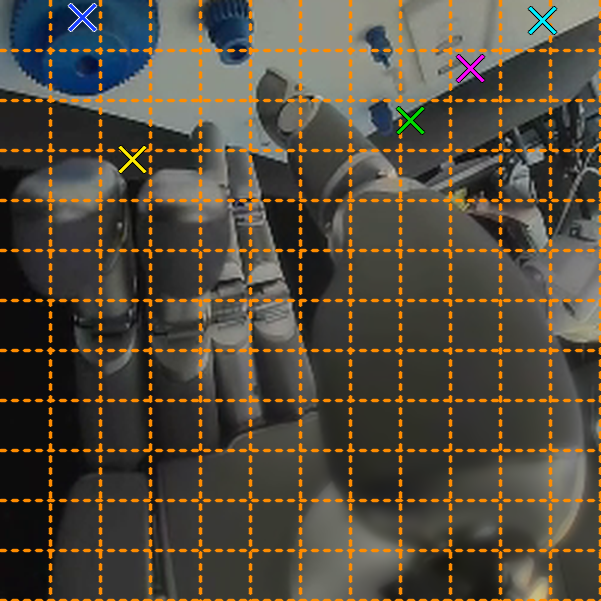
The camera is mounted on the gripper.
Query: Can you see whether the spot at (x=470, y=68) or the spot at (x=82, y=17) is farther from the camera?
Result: The spot at (x=470, y=68).
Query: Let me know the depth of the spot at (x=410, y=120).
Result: 33.5 cm.
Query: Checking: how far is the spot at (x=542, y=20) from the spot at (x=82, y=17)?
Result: 31.7 cm.
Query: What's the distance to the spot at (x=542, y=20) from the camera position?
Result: 17.8 cm.
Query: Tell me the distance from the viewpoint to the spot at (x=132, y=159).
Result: 22.6 cm.
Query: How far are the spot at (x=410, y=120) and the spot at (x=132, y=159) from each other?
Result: 29.5 cm.
